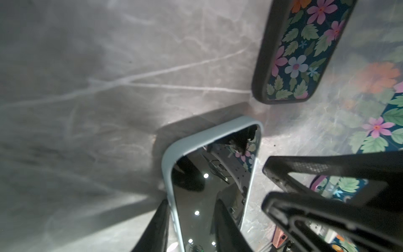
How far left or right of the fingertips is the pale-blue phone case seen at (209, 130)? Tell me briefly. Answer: 1.1 cm to the right, more or less.
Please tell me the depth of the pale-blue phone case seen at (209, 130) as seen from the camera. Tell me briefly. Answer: Somewhere near 8.8 cm.
